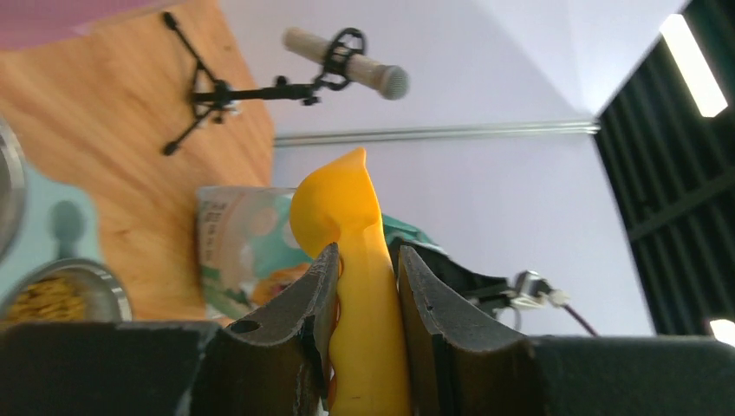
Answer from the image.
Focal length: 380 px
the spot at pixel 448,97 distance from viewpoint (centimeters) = 100
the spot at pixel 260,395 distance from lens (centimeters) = 5
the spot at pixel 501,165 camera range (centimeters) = 106
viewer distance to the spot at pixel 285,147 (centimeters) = 112
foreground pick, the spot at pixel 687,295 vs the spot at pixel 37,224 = spot at pixel 37,224
